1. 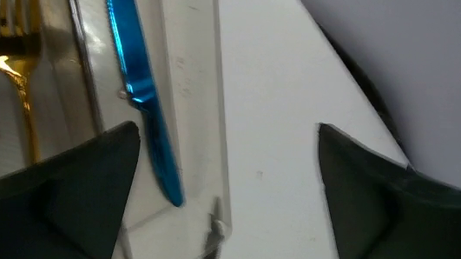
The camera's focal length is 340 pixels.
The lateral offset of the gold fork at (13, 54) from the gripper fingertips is 4.4in to the left.
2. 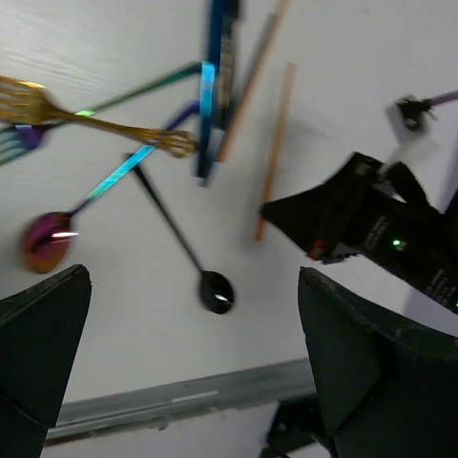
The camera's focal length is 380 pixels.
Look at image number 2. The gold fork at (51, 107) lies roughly 7.8in from the fingertips.
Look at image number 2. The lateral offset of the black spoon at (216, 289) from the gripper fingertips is 0.6in to the right.
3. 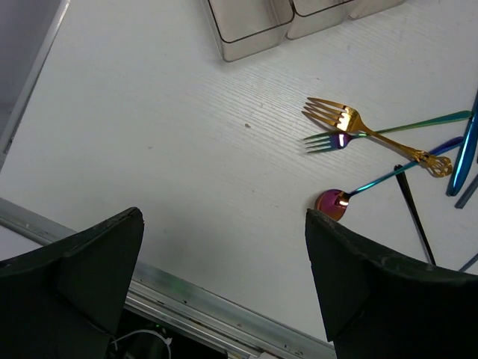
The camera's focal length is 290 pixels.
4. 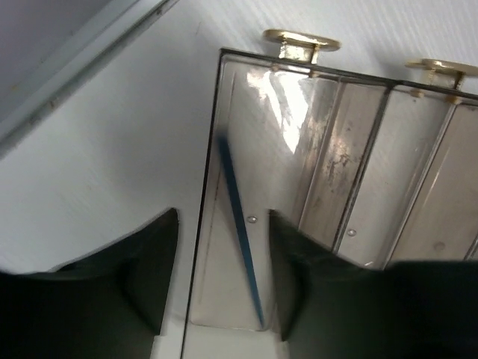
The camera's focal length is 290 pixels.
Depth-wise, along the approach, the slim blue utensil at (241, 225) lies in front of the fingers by 1.4in.
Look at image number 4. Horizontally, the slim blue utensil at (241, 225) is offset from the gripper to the right.
